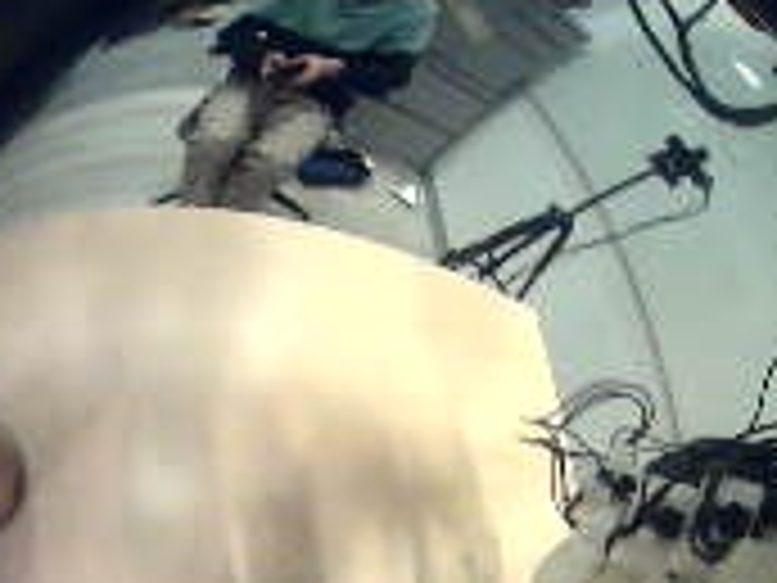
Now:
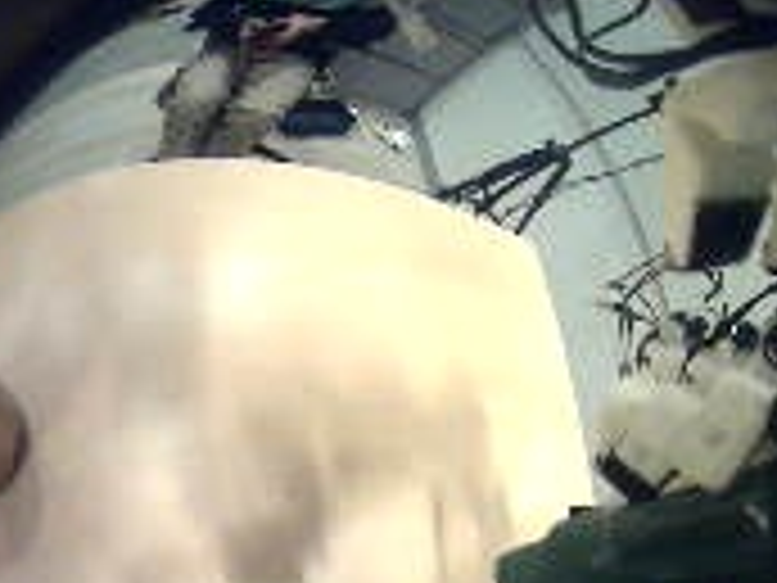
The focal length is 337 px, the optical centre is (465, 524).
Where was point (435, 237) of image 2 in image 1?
[439, 305]
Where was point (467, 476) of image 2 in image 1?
[462, 548]
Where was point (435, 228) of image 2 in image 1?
[439, 295]
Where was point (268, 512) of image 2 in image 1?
[261, 580]
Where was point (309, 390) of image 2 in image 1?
[309, 460]
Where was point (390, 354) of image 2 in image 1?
[391, 426]
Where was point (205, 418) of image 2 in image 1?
[204, 481]
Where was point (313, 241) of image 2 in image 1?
[322, 309]
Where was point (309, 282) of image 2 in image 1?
[315, 350]
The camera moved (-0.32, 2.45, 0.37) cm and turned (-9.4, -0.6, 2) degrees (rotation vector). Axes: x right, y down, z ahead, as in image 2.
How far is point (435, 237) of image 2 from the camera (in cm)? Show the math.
In image 1: (439, 305)
Lens distortion: too large to triangulate
Depth by eye ~ 44.2 cm
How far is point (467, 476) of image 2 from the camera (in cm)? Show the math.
In image 1: (462, 548)
Lens distortion: small
Without the rotation = (462, 548) rotated by (9.4, 0.6, -2) degrees = (465, 493)
Parallax in y = 493 - 476 = 17 px
Pixels from centre = 493 - 524 = -31 px
Depth = (focal length * move down - pixels from centre * move ahead) / parallax = (337 * 2.45 - (-31) * 0.37) / 17 = (825.65 - (-11.47)) / 17 = 837.12 / 17 = 49.2 cm
